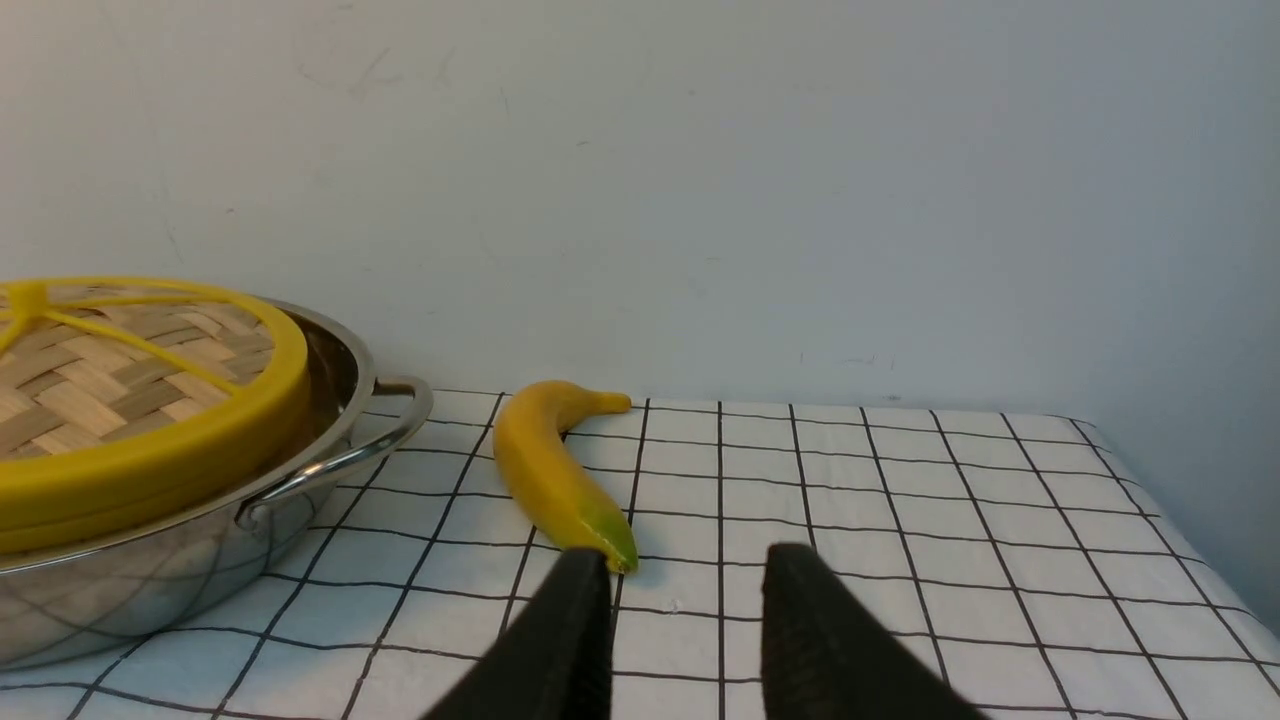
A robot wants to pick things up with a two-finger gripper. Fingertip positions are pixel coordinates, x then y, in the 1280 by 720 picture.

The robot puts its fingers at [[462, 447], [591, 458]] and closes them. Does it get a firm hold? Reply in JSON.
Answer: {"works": true}

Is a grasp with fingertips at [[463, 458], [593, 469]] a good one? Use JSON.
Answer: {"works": true}

